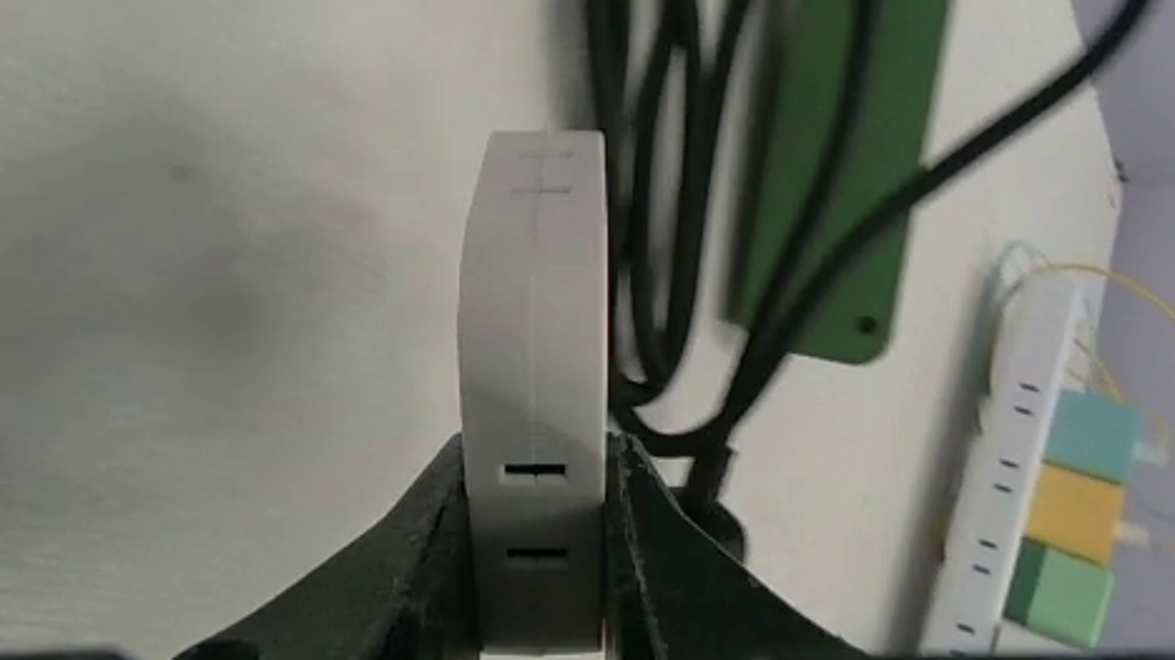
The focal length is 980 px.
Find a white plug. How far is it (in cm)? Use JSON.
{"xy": [533, 264], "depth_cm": 11.1}
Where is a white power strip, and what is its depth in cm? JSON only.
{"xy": [1035, 350], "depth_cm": 51.8}
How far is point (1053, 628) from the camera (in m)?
0.483
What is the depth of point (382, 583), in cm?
8.9
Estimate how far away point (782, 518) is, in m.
0.371
